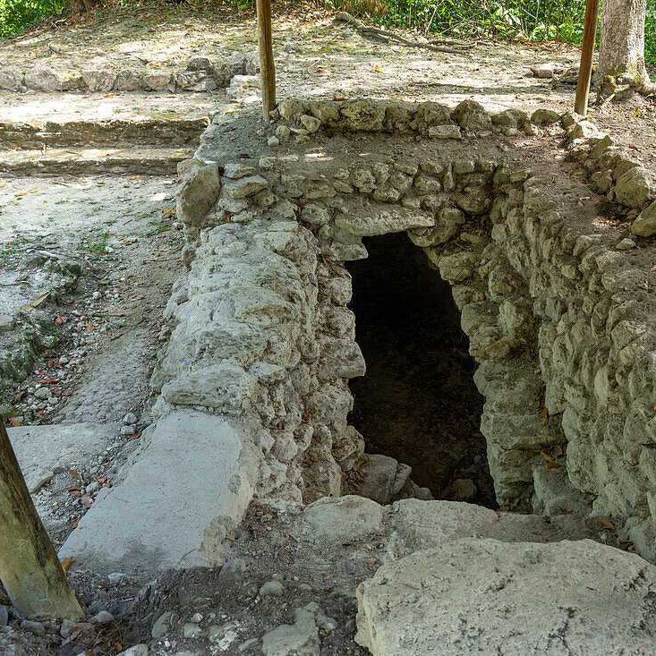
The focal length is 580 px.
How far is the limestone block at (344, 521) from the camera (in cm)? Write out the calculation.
Edges: (304, 516), (383, 516)
Real size ≈ 36.9 cm
Size in pixels = 383 − 304 = 79 px
Distance = focal length × real size / size in pixels = 580 × 36.9 / 79 = 270.9 cm
